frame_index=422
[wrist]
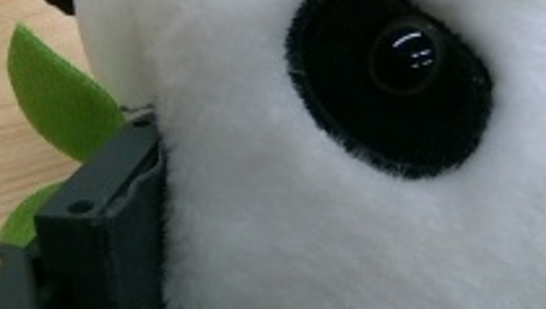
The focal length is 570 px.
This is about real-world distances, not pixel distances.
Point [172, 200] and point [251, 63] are 22 mm apart.
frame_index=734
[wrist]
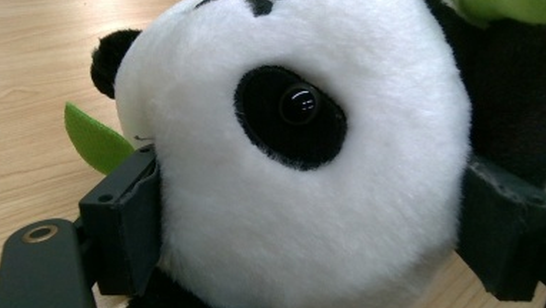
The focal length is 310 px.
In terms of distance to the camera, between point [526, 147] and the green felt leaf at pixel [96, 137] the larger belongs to the green felt leaf at pixel [96, 137].
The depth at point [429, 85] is 79 mm.
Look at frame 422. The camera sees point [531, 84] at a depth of 71 mm.
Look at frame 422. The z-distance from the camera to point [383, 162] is 72 mm.
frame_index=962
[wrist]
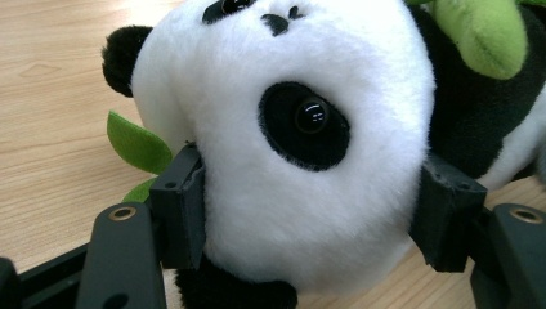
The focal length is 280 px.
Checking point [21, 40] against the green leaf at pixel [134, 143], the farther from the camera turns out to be point [21, 40].
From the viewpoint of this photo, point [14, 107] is 162 mm away.
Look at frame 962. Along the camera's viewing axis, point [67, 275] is 62 mm out.
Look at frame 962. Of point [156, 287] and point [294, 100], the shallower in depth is point [156, 287].
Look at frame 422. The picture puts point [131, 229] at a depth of 72 mm.
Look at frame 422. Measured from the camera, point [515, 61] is 72 mm away.
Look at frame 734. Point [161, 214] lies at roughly 81 mm from the camera.
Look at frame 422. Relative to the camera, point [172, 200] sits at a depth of 81 mm.
